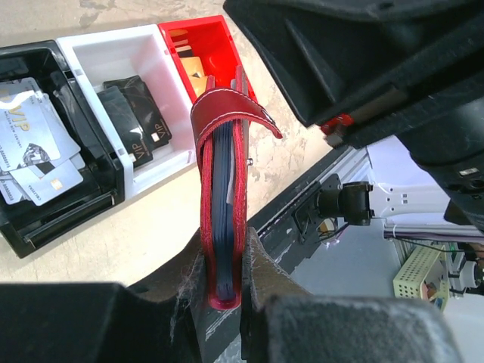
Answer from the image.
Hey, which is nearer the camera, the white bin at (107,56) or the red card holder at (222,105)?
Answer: the red card holder
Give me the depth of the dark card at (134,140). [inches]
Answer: 15.2 inches
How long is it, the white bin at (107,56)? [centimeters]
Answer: 18.2 centimeters
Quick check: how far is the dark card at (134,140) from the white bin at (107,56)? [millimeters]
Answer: 105 millimeters
